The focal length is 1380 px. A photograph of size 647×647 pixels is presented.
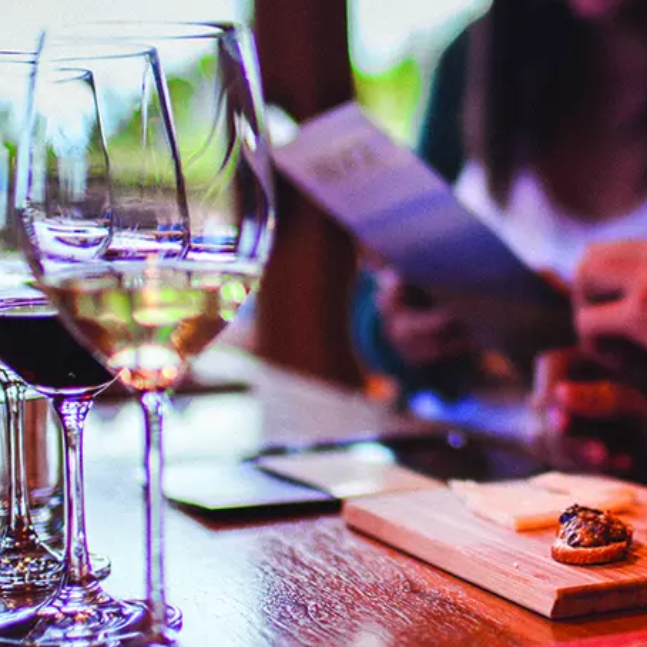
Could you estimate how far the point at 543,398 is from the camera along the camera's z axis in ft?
4.38

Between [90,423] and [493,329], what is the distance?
0.40m

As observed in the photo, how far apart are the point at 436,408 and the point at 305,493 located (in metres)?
1.03

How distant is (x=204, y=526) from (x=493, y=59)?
1.47m

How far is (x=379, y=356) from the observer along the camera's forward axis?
2.10m

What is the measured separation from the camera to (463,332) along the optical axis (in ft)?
5.51

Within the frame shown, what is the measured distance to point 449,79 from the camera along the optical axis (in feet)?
7.82

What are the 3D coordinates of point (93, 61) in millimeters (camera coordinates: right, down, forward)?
(-97, -111, 585)

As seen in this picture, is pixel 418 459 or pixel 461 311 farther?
pixel 461 311

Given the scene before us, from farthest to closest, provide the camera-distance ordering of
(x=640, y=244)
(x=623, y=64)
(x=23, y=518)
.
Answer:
(x=623, y=64), (x=640, y=244), (x=23, y=518)

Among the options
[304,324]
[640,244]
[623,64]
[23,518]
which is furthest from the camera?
[304,324]

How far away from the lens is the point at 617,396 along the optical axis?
1.29 meters

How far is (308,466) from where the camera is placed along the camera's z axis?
1006mm

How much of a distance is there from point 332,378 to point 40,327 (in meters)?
2.57

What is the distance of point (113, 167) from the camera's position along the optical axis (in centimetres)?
59

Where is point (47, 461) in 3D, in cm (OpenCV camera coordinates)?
(-17, 8, 84)

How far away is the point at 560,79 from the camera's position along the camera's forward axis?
2.18 meters

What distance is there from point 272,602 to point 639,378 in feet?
2.42

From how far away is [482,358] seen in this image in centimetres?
192

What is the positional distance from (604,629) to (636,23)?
167 cm

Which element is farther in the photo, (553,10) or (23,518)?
(553,10)

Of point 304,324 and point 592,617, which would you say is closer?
point 592,617

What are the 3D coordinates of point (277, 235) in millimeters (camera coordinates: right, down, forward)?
(-104, -197, 3096)
